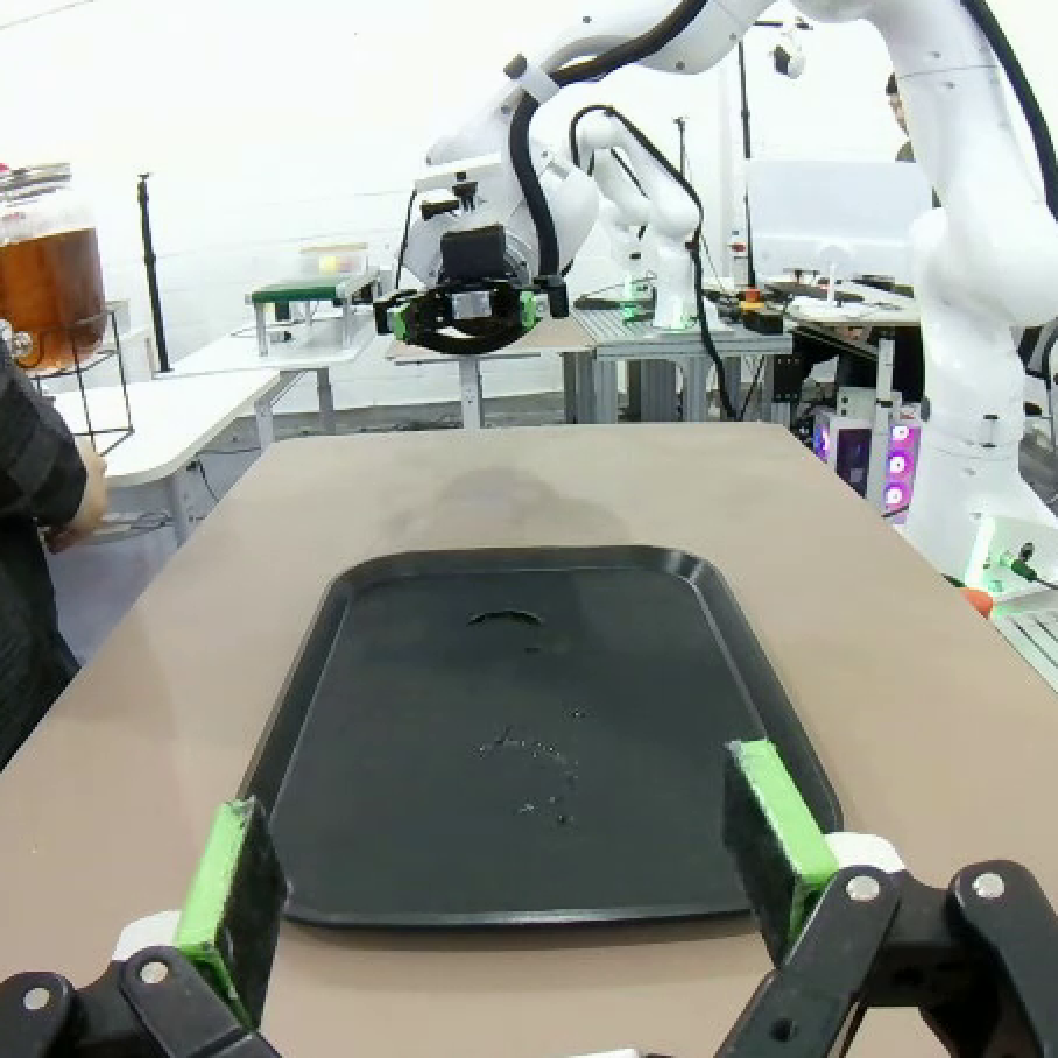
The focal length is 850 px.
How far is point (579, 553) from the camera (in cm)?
59.4
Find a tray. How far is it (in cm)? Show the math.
Pixel: (525, 749)
Edges: (258, 744), (806, 732)
Apparent size = √((806 − 258)² + (744 − 732)²) = 548 px
Actual size ≈ 26.9 cm
Depth = focal length × actual size / apparent size = 850 × 26.9 / 548 = 41.7 cm
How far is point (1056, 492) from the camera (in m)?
2.616
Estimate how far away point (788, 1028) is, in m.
0.070
